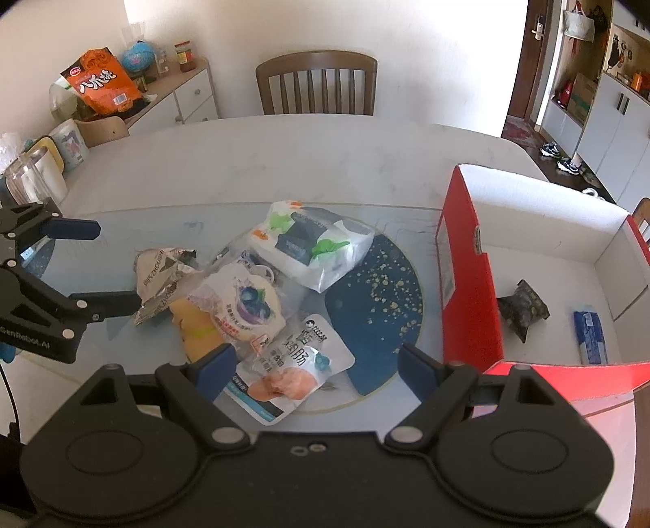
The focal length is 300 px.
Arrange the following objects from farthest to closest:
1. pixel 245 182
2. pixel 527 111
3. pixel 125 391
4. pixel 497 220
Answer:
pixel 527 111
pixel 245 182
pixel 497 220
pixel 125 391

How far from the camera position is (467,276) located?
227 mm

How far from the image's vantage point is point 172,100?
812 mm

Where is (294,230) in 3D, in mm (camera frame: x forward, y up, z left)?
(318, 48, 26)

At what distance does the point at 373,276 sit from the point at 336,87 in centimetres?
102.6

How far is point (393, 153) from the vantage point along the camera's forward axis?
0.47 meters

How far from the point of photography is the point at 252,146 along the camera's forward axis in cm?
50.7

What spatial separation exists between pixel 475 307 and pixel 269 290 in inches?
6.73

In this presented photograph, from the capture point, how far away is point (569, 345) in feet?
0.81

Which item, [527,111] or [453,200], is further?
[527,111]

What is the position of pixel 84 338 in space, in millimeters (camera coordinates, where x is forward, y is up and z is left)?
(288, -78, 293)

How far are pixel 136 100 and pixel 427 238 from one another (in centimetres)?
84.0

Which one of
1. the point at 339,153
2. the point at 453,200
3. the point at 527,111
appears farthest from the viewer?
the point at 527,111

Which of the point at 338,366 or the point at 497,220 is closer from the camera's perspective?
the point at 338,366

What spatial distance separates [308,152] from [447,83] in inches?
36.39

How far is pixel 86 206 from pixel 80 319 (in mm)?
481

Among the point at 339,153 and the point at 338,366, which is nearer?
the point at 338,366

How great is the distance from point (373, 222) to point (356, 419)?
23.8cm

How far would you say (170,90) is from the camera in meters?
0.80

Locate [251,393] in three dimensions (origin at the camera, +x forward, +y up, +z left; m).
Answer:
(0.240, -0.100, 0.057)

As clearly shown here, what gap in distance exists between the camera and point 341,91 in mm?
1036

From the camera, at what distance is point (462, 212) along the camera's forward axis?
0.823 feet

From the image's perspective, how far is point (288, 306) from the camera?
306 millimetres
